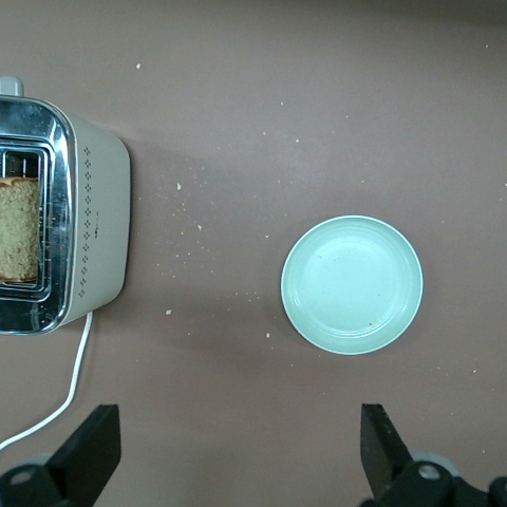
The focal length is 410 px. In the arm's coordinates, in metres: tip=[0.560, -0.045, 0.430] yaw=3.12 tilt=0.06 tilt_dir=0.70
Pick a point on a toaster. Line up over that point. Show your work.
Toaster: at (16, 134)
Spot straight below the gripper: (273, 262)
Error right in the image ~ -0.252 m
Error up in the image ~ 0.160 m
Image right, in the arm's axes = (cos(yaw), sin(yaw)) = (cos(3.12), sin(3.12)) = (-1.000, 0.022)
Image up, in the arm's axes = (-sin(yaw), cos(yaw)) = (-0.022, -1.000)
Move = error right * image right + error up * image up = -0.252 * (-1.000, 0.022) + 0.160 * (-0.022, -1.000) = (0.248, -0.166) m
New position = tip + move = (0.560, -0.045) + (0.248, -0.166) = (0.808, -0.211) m
Distance to move = sqrt(0.248**2 + (-0.166)**2) = 0.298 m
Already lined up (within 0.02 m)? 0.298 >= 0.02, so no
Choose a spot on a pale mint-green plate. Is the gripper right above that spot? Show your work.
Pale mint-green plate: at (352, 282)
Spot straight below the gripper: (273, 262)
Error right in the image ~ 0.113 m
Error up in the image ~ -0.030 m
Image right, in the arm's axes = (cos(yaw), sin(yaw)) = (cos(3.12), sin(3.12)) = (-1.000, 0.022)
Image up, in the arm's axes = (-sin(yaw), cos(yaw)) = (-0.022, -1.000)
Move = error right * image right + error up * image up = 0.113 * (-1.000, 0.022) + (-0.030) * (-0.022, -1.000) = (-0.112, 0.032) m
New position = tip + move = (0.560, -0.045) + (-0.112, 0.032) = (0.448, -0.013) m
Distance to move = sqrt((-0.112)**2 + 0.032**2) = 0.116 m
Lined up (within 0.02 m)? 0.116 >= 0.02, so no
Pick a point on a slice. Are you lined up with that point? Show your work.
Slice: at (2, 205)
Spot straight below the gripper: (273, 262)
Error right in the image ~ -0.255 m
Error up in the image ~ 0.089 m
Image right, in the arm's axes = (cos(yaw), sin(yaw)) = (cos(3.12), sin(3.12)) = (-1.000, 0.022)
Image up, in the arm's axes = (-sin(yaw), cos(yaw)) = (-0.022, -1.000)
Move = error right * image right + error up * image up = -0.255 * (-1.000, 0.022) + 0.089 * (-0.022, -1.000) = (0.253, -0.095) m
New position = tip + move = (0.560, -0.045) + (0.253, -0.095) = (0.813, -0.140) m
Distance to move = sqrt(0.253**2 + (-0.095)**2) = 0.270 m
Lined up (within 0.02 m)? 0.270 >= 0.02, so no
